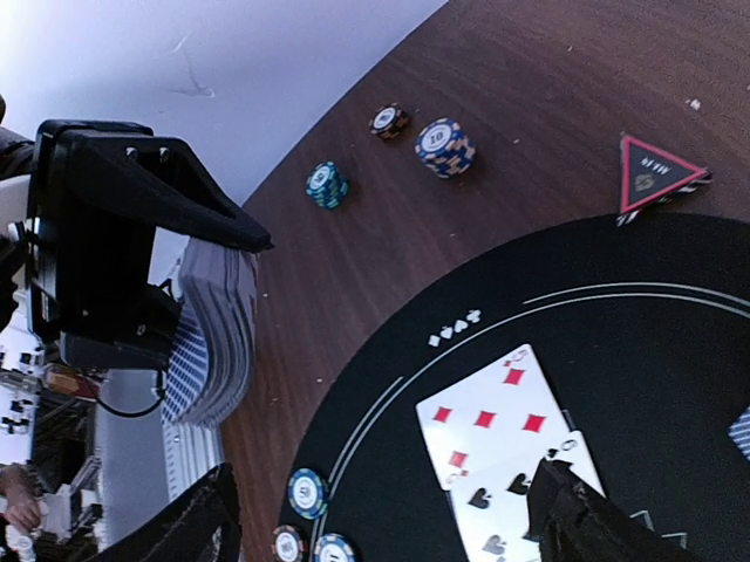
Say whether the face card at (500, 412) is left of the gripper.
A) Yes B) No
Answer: B)
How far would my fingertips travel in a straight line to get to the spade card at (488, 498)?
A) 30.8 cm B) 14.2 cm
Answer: B)
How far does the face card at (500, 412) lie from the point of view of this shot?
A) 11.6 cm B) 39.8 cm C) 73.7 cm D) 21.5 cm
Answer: D)
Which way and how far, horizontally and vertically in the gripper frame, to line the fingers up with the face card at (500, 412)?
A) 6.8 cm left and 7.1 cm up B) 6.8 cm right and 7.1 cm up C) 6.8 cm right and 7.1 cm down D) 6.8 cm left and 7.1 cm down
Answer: C)
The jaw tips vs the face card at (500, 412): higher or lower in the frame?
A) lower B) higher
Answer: A)
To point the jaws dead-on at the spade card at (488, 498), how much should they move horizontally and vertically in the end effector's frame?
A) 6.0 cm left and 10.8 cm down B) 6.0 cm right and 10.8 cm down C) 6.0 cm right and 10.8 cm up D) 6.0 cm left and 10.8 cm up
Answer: B)
